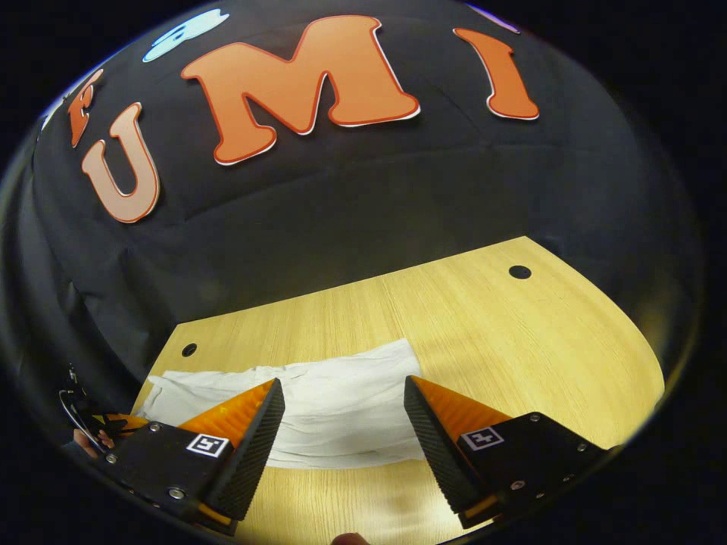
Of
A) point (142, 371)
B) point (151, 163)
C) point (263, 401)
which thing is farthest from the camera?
point (142, 371)

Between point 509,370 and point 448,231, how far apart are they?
346 mm

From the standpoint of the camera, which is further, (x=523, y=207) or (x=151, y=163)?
(x=523, y=207)

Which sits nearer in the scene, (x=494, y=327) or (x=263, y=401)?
(x=263, y=401)

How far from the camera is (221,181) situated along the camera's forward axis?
0.36m

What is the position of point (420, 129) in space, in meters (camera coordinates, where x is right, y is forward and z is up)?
(0.107, 0.346, 0.279)

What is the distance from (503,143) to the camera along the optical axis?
363 mm

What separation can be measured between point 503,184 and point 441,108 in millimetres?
227

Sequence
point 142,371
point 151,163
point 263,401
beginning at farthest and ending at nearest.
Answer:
point 142,371 → point 151,163 → point 263,401

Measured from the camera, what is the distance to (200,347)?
489 mm

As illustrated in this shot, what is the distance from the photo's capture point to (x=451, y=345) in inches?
14.64

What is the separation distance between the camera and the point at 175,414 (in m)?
0.25

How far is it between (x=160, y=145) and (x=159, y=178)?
8.0 centimetres

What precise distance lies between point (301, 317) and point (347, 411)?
11.60 inches

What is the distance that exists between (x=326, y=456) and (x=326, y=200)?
45.9 centimetres

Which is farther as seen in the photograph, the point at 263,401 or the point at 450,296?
the point at 450,296

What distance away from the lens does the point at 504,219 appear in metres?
0.50

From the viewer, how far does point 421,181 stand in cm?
41.9

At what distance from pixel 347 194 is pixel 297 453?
18.57 inches

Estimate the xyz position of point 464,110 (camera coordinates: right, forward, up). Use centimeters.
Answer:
(19.5, 31.8, 33.0)

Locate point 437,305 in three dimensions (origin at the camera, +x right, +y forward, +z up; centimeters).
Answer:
(14.8, 46.3, -7.3)

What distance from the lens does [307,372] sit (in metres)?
0.35

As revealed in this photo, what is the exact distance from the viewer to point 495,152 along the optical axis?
1.242 feet
